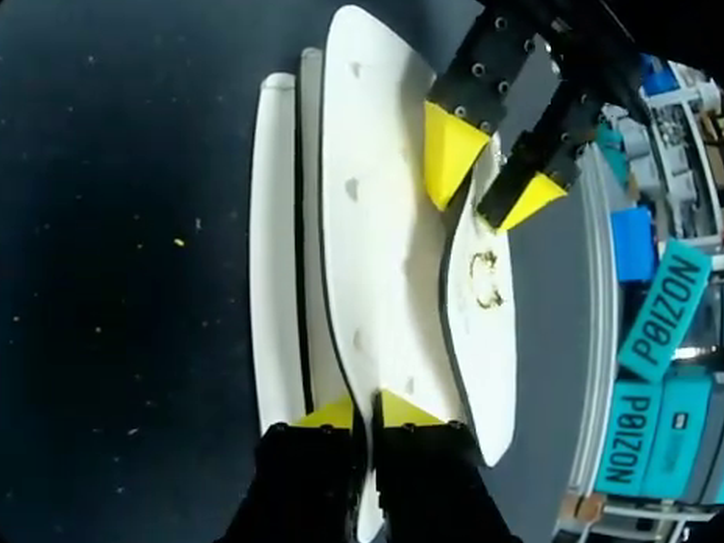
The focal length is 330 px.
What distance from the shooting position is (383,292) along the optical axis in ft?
0.38

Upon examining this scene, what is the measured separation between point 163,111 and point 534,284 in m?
0.32

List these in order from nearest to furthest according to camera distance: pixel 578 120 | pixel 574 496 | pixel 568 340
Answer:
pixel 578 120
pixel 568 340
pixel 574 496

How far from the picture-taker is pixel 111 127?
3.63 inches

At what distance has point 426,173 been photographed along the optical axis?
0.13 metres

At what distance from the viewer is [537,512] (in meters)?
0.32

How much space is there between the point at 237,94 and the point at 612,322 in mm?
903

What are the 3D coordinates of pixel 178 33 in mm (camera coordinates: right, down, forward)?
(-86, -110, 107)

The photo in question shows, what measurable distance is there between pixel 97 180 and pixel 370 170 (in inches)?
4.08

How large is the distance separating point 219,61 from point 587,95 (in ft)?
0.56

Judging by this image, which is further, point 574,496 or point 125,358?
point 574,496

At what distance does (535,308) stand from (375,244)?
244 millimetres

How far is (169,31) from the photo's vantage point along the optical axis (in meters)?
0.10

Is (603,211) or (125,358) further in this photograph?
(603,211)

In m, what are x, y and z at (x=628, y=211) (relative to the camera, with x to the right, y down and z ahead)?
(0.688, -0.154, 0.643)

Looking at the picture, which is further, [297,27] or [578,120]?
[297,27]

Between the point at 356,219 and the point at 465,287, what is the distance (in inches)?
2.47

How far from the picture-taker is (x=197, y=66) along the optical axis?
114 millimetres

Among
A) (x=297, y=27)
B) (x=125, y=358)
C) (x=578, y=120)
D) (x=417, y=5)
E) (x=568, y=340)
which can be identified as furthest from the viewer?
(x=568, y=340)

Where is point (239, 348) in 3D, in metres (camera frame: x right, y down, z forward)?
(-0.048, 0.030, 0.122)

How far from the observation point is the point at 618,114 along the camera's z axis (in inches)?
74.14

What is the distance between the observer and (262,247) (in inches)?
5.14

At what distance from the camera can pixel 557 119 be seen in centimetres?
12.1
